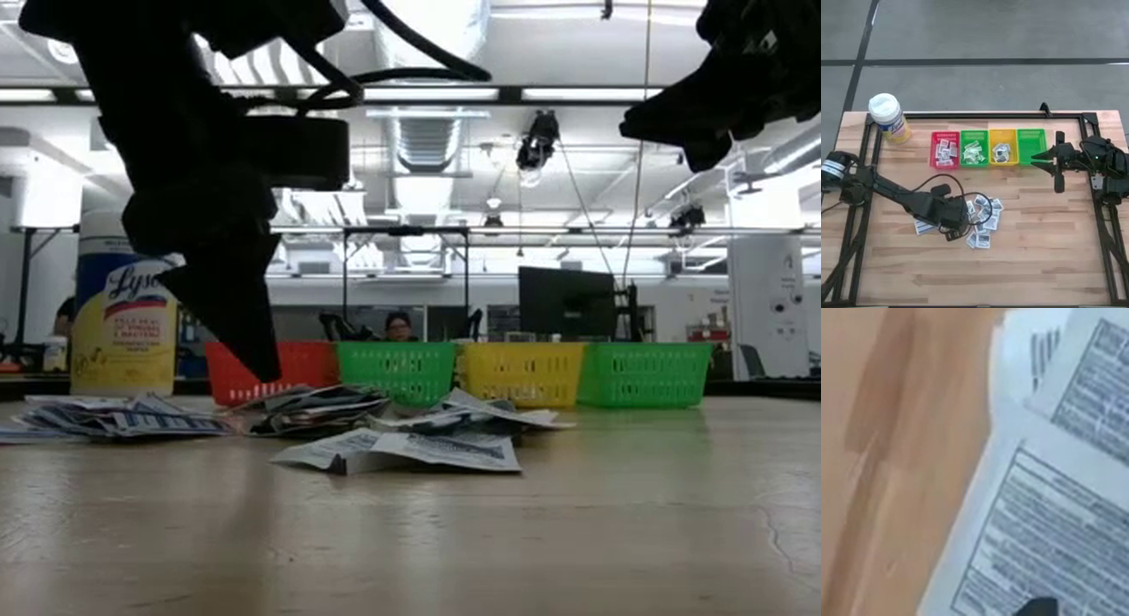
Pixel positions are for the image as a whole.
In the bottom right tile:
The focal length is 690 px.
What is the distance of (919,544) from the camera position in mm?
152

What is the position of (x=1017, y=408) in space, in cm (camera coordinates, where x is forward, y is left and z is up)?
(13.4, -0.9, 1.0)

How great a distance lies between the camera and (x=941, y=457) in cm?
15.3

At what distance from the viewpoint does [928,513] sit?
0.153 meters

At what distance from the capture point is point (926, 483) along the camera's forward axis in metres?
0.154

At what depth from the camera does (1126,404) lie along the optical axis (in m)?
0.121

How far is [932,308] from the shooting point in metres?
0.159

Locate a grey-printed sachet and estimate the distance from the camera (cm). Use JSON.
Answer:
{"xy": [1083, 555], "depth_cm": 12.4}

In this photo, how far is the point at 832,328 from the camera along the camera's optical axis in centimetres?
16.6

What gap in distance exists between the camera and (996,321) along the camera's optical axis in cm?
15.3

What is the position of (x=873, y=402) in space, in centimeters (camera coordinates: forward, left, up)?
(16.1, 2.2, 1.3)

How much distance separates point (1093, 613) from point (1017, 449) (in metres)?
0.034

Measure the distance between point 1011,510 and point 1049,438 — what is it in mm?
16
